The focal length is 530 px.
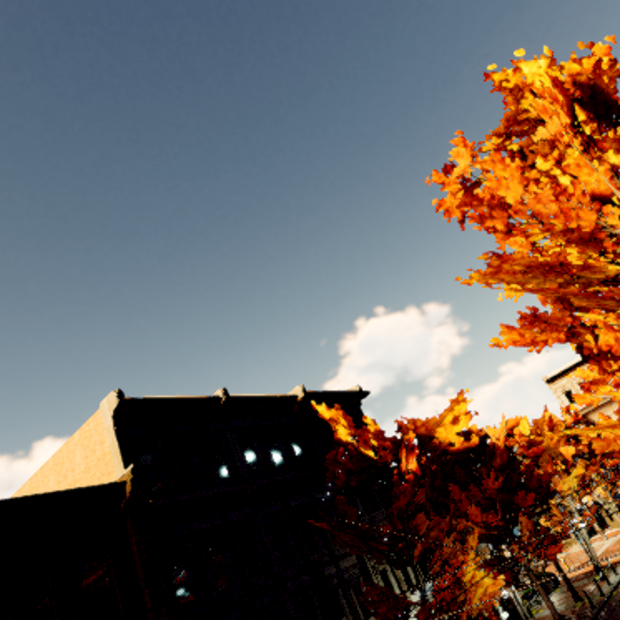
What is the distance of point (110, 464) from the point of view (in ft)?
60.5

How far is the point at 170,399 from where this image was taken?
20.2 metres

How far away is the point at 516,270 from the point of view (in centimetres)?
727

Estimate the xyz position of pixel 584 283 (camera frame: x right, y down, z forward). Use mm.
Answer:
(3604, -347, 7207)

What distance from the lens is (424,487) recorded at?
65.0ft

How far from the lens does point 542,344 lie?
6.21 metres

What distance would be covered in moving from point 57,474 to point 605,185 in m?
21.2

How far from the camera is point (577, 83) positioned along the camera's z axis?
662 cm

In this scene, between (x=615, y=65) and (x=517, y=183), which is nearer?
(x=517, y=183)

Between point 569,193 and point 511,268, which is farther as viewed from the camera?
point 511,268

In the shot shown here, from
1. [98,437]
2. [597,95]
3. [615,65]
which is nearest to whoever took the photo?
[597,95]

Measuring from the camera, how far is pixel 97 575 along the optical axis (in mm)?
14900

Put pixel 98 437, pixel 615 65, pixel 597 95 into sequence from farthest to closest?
1. pixel 98 437
2. pixel 615 65
3. pixel 597 95

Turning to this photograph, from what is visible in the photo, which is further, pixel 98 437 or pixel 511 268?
pixel 98 437

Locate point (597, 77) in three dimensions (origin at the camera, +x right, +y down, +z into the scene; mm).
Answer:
(3347, -2724, 6418)

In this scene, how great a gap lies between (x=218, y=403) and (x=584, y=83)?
60.7ft

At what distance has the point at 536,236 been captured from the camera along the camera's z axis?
6.42m

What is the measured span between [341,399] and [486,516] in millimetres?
9009

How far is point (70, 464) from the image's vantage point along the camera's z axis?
20132 mm

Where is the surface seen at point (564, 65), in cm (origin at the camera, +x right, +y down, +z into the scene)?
(304, -295, 659)

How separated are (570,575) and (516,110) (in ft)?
115

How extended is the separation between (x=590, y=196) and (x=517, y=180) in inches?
35.6

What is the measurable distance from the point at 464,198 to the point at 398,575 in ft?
70.8
